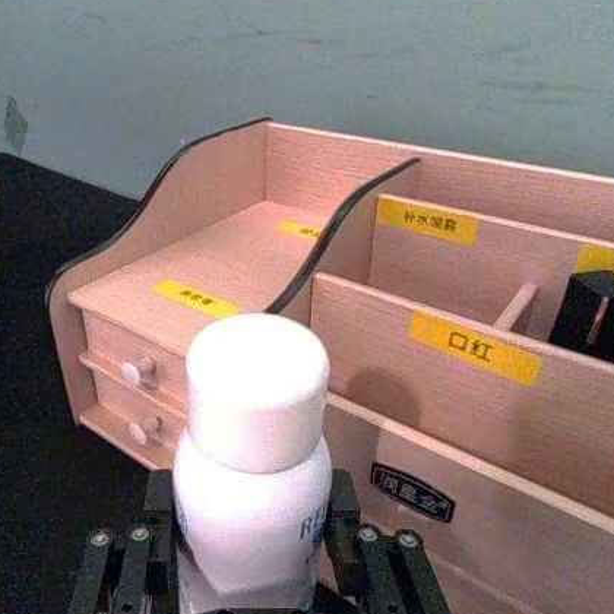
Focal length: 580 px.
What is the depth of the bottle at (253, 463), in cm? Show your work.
True span ≈ 3.8 cm
Edges: (174, 466), (329, 462)
Span in pixels = √((329 - 174)² + (466 - 462)²) = 155 px
Distance = focal length × true span / span in pixels = 580 × 3.8 / 155 = 14.2 cm
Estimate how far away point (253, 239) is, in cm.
35.0
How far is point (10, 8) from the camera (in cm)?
68.1
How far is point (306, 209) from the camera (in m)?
0.386
